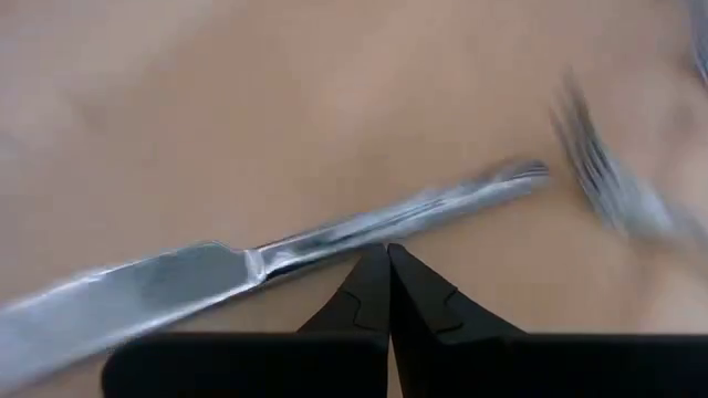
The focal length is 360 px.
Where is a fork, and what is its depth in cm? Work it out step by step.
Position in the image: (625, 199)
Endpoints: (554, 112), (670, 243)
Apparent size = sqrt((670 - 554)^2 + (243 - 112)^2) = 175 px
Real size: about 6.9 cm
Depth = focal length * real size / apparent size = 360 * 6.9 / 175 = 14.2 cm
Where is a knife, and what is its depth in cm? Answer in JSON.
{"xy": [122, 300], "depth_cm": 9.2}
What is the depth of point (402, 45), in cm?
14.3
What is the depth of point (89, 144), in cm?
10.2
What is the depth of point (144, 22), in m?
0.120
